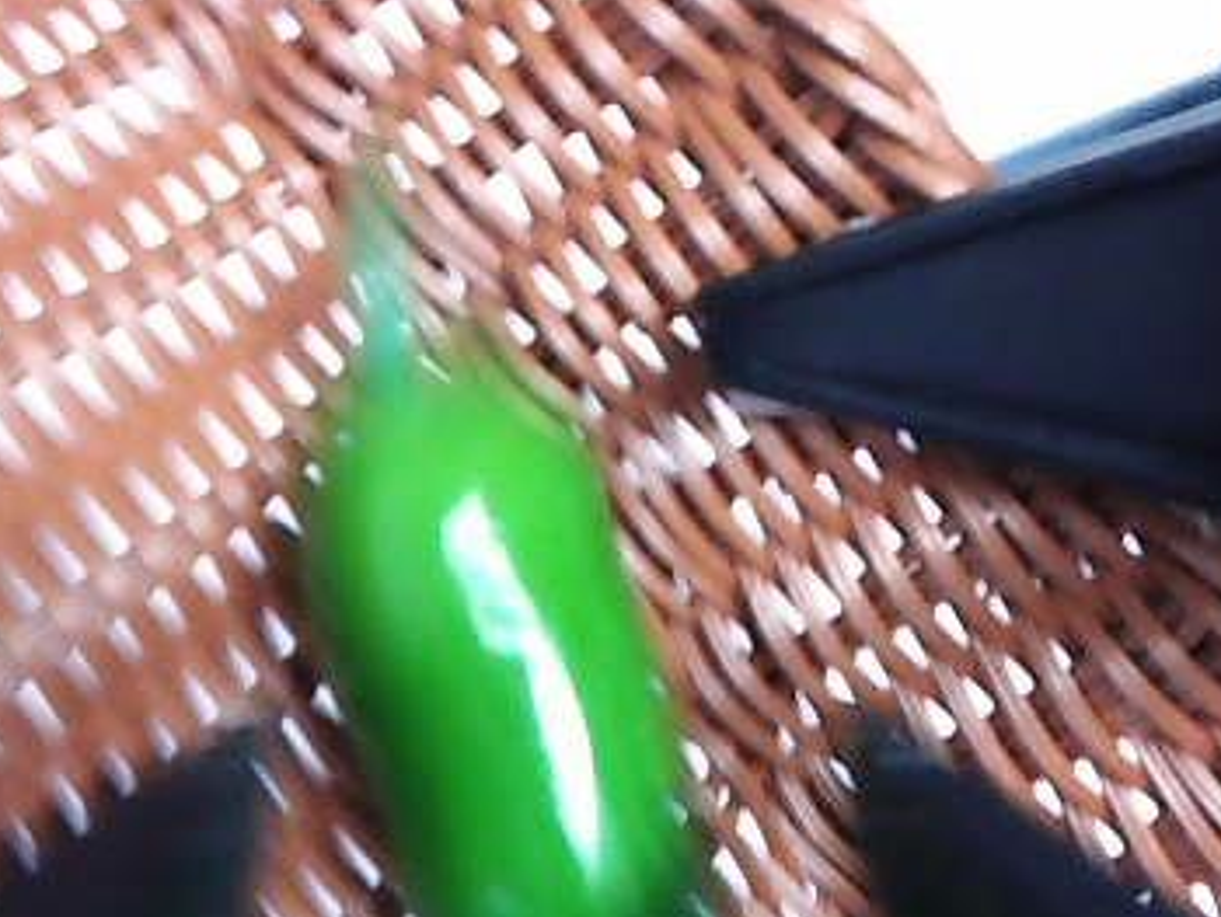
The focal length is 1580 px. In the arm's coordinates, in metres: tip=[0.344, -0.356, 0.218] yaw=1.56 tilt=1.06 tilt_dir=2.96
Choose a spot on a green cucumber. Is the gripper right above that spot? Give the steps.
Green cucumber: pixel (504, 723)
Where the gripper would land: (531, 804)
Error right in the image ≈ -0.003 m
Error up in the image ≈ 0.006 m
Image right, in the arm's axes = (cos(yaw), sin(yaw)) = (cos(1.56), sin(1.56)) = (0.011, 1.000)
Image up, in the arm's axes = (-sin(yaw), cos(yaw)) = (-1.000, 0.011)
Move = error right × image right + error up × image up = -0.003 × (0.011, 1.000) + 0.006 × (-1.000, 0.011) = (-0.006, -0.003) m
Target = tip + move = (0.344, -0.356) + (-0.006, -0.003) = (0.338, -0.359) m
Distance to move = √((-0.006)² + (-0.003)²) = 0.007 m
Lined up (within 0.02 m)? 0.007 < 0.02, so yes
